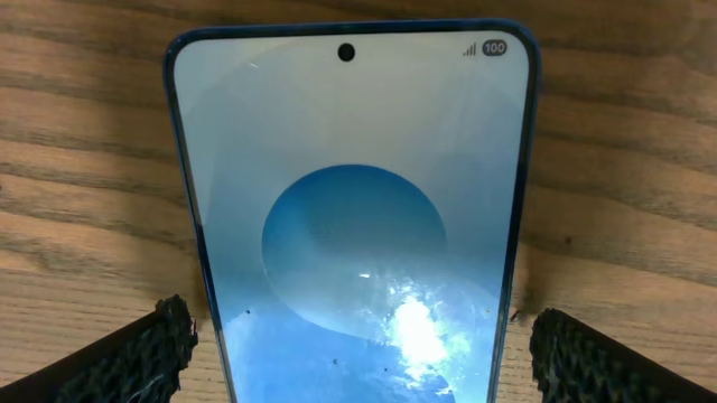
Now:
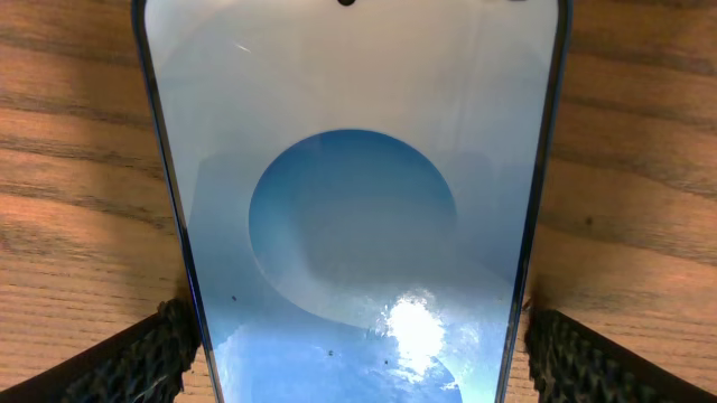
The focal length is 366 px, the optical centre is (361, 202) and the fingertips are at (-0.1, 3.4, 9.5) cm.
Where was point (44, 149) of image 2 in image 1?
[81, 181]
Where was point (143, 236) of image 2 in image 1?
[168, 257]
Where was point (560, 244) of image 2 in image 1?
[544, 261]
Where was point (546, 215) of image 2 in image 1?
[529, 236]
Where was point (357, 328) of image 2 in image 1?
[359, 338]
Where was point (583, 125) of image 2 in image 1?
[558, 156]
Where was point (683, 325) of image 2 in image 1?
[660, 334]
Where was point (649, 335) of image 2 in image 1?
[628, 343]
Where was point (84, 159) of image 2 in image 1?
[116, 189]
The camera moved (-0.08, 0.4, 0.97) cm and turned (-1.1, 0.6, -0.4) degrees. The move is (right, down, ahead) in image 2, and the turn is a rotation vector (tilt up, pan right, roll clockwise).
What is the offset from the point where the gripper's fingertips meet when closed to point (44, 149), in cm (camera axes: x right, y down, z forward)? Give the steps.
In image 1: (81, 181)
Lens distortion: small
With the camera's turn undone = (81, 181) rotated by (1.1, -0.6, 0.4) degrees = (75, 172)
Shift in x = 75 - 44 = 31 px
Pixels from centre = 75 - 361 = -286 px
Depth = (focal length * move right - pixels from centre * move ahead) / shift = (366 * (-0.08) - (-286) * 0.97) / 31 = (-29.28 - (-277.42)) / 31 = 248.14 / 31 = 8.0 cm
Right of the camera ~ -7.1 cm
Down from the camera ~ -1.2 cm
From the fingertips = (right, down, depth) - fingertips = (-7.1, -1.2, 8.0) - (-0.1, 3.4, 9.5) = (-7.0, -4.6, -1.5) cm
If I closed now, would that point be between the fingertips? no
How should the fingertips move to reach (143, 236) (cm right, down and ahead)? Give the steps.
In image 1: (168, 257)
Lens distortion: small
With the camera's turn undone = (168, 257) rotated by (1.1, -0.6, 0.4) degrees = (163, 249)
Shift in x = 163 - 143 = 20 px
Pixels from centre = 163 - 361 = -198 px
Depth = (focal length * move right - pixels from centre * move ahead) / shift = (366 * (-0.08) - (-198) * 0.97) / 20 = (-29.28 - (-192.06)) / 20 = 162.78 / 20 = 8.1 cm
Right of the camera = (x - centre x) * depth / focal length = (143 - 361) * 8.1 / 366 = -4.8 cm
Down from the camera = (y - centre y) * depth / focal length = (236 - 202) * 8.1 / 366 = 0.8 cm
From the fingertips = (right, down, depth) - fingertips = (-4.8, 0.8, 8.1) - (-0.1, 3.4, 9.5) = (-4.7, -2.6, -1.4) cm
If I closed now, would that point be between the fingertips? no
